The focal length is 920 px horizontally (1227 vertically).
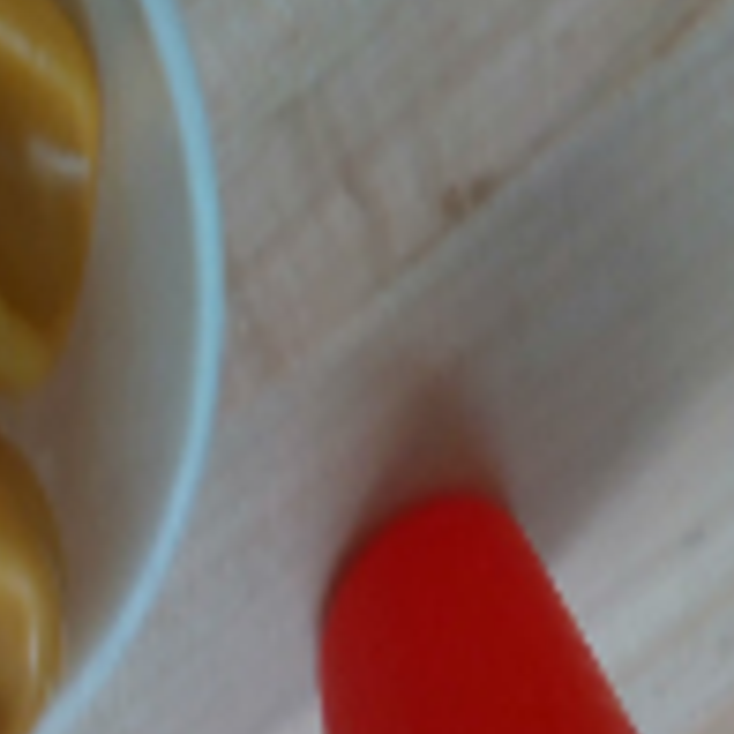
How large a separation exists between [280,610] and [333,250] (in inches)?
2.67

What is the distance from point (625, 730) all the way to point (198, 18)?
0.371 feet

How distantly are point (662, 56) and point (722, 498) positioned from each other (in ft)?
0.348

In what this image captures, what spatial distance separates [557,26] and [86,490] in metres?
0.091

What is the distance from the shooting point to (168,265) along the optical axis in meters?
0.121

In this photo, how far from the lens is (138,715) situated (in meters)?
0.196

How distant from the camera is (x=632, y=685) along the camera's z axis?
0.871 feet

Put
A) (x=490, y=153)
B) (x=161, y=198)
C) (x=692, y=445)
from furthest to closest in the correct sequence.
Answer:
(x=692, y=445)
(x=490, y=153)
(x=161, y=198)

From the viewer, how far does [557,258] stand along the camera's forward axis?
6.90 inches

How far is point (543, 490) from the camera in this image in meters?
0.208

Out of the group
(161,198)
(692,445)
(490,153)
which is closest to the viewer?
(161,198)

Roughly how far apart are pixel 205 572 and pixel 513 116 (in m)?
0.089

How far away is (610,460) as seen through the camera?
21.2 cm

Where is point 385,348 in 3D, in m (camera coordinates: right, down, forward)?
(0.003, -0.003, 0.171)

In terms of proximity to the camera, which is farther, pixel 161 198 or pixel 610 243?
pixel 610 243

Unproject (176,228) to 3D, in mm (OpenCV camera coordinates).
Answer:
(-25, -13, 119)

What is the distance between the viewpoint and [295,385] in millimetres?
168

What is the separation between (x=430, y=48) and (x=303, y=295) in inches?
1.50

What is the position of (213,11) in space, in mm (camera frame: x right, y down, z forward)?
(-22, -38, 130)

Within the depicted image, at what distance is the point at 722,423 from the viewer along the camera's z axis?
0.219m

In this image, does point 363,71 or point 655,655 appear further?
point 655,655

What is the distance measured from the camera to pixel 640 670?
263 millimetres

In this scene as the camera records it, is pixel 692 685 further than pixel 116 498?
Yes
